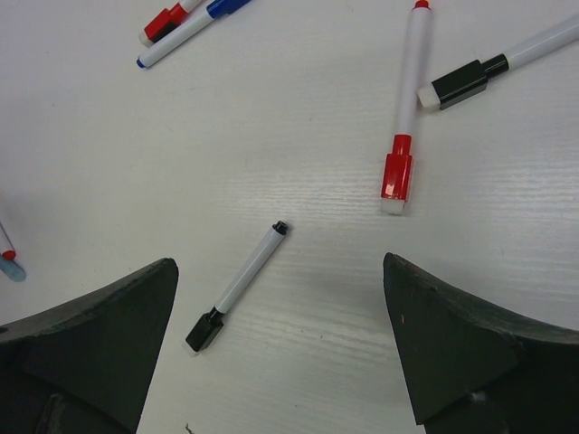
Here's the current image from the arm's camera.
Question: Identify whichever of the red cap at (x=399, y=162) and the white pen at (x=208, y=327) lies farther from the camera.
Answer: white pen

